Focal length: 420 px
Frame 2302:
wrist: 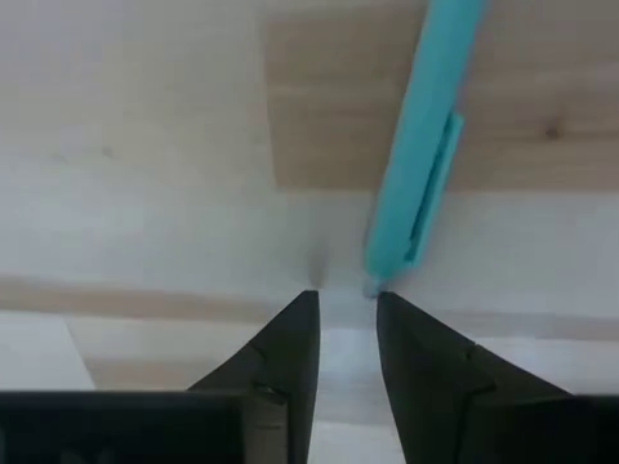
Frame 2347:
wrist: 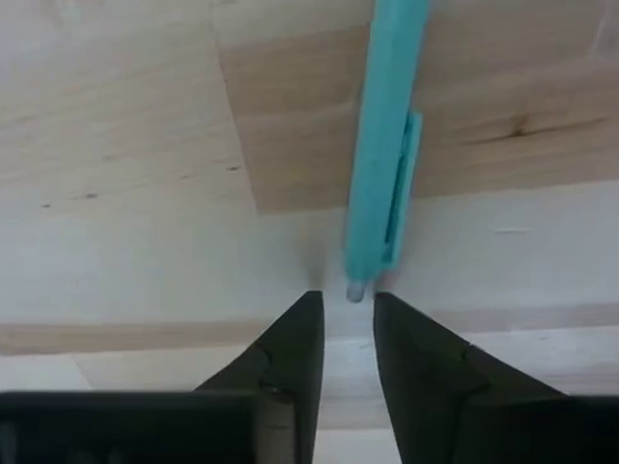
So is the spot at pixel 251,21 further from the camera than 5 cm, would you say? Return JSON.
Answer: {"estimate": true}
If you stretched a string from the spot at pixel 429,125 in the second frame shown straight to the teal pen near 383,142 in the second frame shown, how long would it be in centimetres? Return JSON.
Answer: {"estimate_cm": 1.1}
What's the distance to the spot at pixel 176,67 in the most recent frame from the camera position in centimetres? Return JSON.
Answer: {"estimate_cm": 8.5}
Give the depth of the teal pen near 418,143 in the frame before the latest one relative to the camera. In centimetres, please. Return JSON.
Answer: {"estimate_cm": 8.6}
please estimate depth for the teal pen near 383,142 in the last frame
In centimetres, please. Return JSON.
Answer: {"estimate_cm": 8.5}
